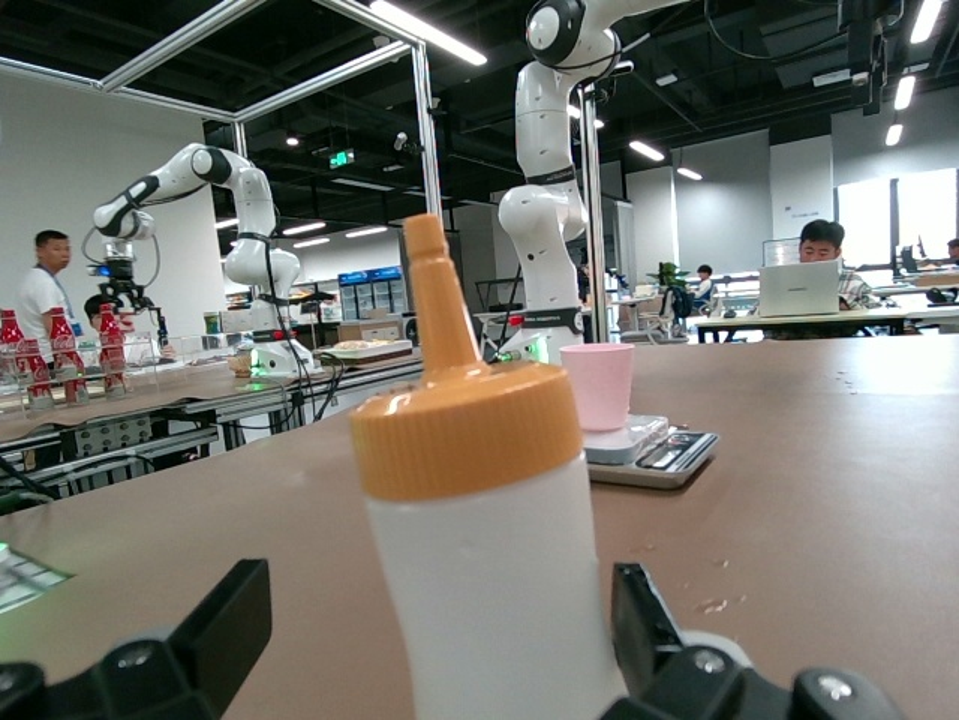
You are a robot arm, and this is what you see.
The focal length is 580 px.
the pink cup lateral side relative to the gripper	right
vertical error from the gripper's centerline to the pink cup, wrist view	up 9 millimeters
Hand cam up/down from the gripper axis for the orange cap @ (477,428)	up
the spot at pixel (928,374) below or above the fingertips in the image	above
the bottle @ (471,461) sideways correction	right 8 millimeters
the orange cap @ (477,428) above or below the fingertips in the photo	above
